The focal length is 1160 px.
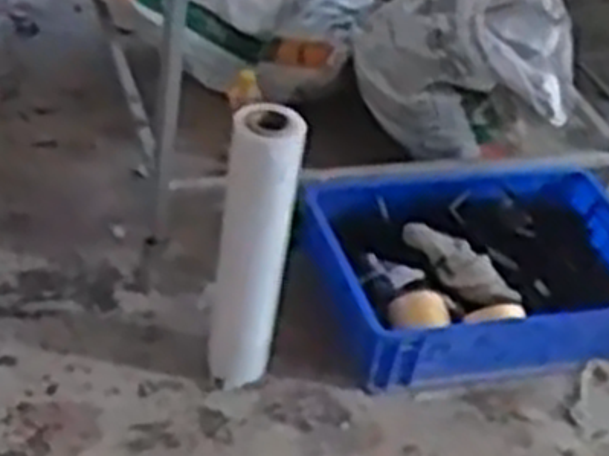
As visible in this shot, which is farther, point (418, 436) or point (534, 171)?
point (534, 171)

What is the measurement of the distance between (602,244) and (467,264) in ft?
1.024

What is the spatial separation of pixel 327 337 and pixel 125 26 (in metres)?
1.171

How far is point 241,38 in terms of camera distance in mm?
2742

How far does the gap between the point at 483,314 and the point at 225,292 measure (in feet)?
1.481

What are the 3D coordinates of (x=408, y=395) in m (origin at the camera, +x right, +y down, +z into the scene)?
(0.180, 0.293, 2.048)

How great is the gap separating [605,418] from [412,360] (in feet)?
1.169

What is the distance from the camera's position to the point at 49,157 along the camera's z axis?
256.0cm

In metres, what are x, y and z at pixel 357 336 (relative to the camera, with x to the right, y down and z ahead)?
(0.092, 0.188, 2.028)

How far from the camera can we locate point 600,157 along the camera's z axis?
99.01 inches

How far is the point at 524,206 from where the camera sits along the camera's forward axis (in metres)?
2.345

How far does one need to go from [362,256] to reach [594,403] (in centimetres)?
48.1

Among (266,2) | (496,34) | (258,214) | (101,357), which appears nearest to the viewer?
(258,214)

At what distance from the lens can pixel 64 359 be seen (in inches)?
78.88

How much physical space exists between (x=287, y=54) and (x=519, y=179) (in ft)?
2.048

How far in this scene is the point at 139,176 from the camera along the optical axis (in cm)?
256.0

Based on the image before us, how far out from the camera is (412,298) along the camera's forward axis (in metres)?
2.042

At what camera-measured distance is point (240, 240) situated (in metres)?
1.880

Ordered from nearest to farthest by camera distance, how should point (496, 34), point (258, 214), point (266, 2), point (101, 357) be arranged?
point (258, 214)
point (101, 357)
point (496, 34)
point (266, 2)

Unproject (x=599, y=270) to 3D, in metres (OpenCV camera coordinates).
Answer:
(0.543, 0.080, 2.216)

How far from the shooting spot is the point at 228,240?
6.189 ft

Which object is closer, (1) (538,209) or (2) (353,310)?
(2) (353,310)
